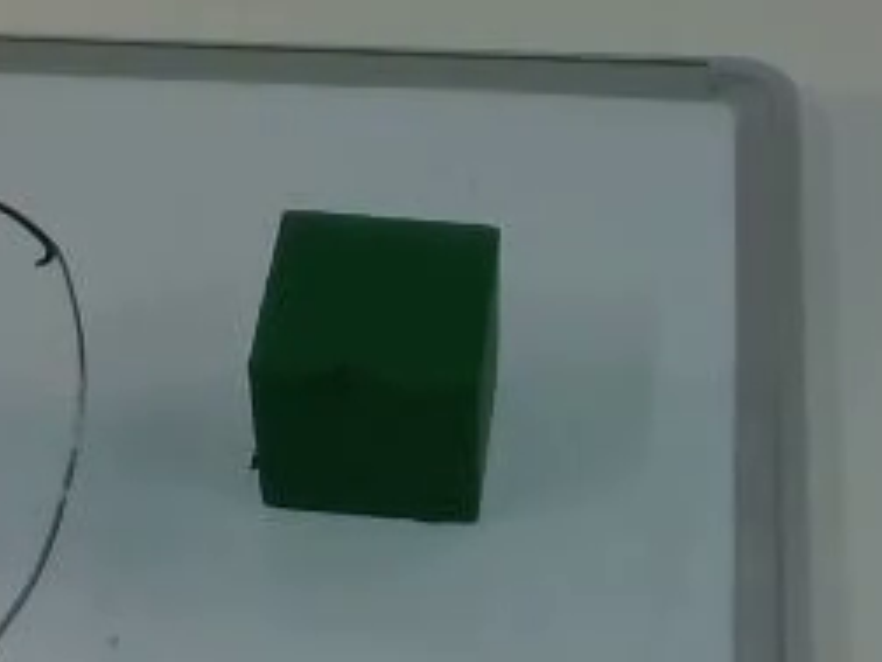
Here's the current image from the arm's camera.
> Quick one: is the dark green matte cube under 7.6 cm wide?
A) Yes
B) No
A
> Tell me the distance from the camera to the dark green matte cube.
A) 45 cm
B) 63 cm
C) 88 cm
A
